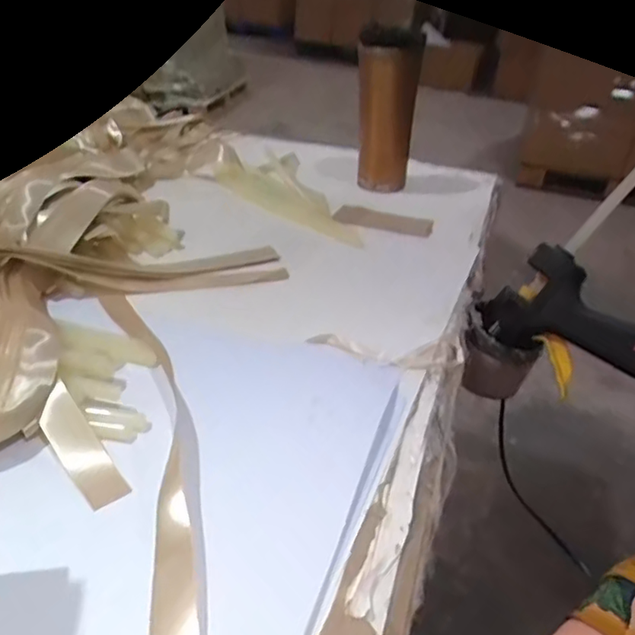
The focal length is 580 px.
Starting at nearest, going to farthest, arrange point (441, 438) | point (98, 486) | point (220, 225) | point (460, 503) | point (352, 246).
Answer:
point (98, 486) → point (441, 438) → point (352, 246) → point (220, 225) → point (460, 503)

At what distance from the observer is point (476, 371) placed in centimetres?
55.6

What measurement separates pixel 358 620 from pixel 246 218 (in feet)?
1.713

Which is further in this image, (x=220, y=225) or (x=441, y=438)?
(x=220, y=225)

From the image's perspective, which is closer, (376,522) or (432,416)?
(376,522)

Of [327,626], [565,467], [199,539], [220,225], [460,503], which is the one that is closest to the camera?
[327,626]

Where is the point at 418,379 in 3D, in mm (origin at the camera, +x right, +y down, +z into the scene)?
(78, 48, 448)

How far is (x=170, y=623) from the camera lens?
28.1 cm

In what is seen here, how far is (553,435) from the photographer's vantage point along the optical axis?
4.446 ft

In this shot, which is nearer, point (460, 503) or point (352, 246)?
point (352, 246)

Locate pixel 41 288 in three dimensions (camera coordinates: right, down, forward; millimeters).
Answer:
(-252, -27, 531)

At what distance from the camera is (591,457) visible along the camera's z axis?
53.14 inches

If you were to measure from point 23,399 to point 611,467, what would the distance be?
4.419 feet

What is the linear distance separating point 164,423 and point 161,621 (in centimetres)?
14.5

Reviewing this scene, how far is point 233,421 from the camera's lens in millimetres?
406

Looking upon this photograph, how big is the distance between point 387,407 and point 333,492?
0.256 ft

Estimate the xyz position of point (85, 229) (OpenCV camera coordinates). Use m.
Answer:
(-0.232, -0.088, 0.581)

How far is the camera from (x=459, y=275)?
58.1cm

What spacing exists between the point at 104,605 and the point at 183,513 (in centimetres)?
5.7

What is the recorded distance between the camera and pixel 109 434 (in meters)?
0.388

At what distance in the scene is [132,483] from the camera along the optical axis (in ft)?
1.176

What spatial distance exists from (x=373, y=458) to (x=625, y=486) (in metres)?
1.279

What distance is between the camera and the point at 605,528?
123.2cm
